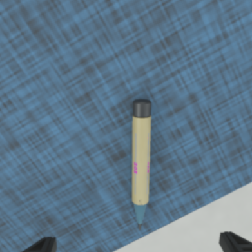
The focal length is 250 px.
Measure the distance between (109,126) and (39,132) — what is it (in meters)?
0.052

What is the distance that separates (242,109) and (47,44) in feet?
0.486

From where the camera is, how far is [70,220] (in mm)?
212

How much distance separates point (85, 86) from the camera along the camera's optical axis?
0.586ft

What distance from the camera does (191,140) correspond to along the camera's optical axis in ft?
0.642

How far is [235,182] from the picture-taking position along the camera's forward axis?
210mm

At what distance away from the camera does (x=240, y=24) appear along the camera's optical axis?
0.563 feet

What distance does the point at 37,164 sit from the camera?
195 mm

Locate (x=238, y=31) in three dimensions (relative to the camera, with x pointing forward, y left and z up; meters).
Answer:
(0.173, -0.077, 0.065)

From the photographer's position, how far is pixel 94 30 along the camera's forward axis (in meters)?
0.168

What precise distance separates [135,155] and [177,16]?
0.100 metres

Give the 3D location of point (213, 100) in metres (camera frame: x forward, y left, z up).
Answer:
(0.187, -0.065, 0.019)

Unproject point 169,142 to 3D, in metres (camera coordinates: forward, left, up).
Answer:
(0.195, -0.034, -0.013)

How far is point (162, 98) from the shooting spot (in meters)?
0.184

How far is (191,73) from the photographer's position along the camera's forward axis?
0.180 metres
